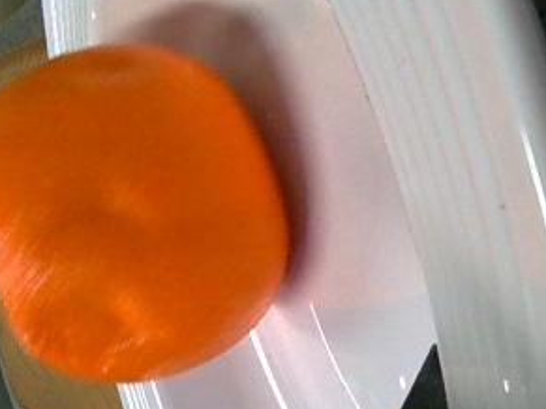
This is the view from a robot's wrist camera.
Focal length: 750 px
**Question:** What depth would a depth sensor at the camera report for the orange at (x=117, y=211) in centimetres?
**Answer:** 13.6 cm

**Question:** Of the plate at (x=439, y=96) and pixel (x=231, y=59), which one is farther from the camera?
**Answer:** pixel (x=231, y=59)

**Question:** What's the depth of pixel (x=428, y=235) in this frame in centimetres?
**Answer:** 6.9 cm

